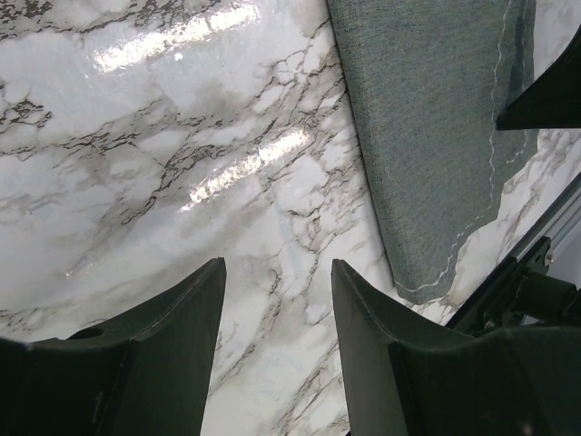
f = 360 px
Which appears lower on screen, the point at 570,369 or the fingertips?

The point at 570,369 is lower in the picture.

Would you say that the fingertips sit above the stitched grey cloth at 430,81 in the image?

No.

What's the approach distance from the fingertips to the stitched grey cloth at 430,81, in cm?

It's 18.7 centimetres.

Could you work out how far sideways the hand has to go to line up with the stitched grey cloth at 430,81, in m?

About 0.117 metres to the right.

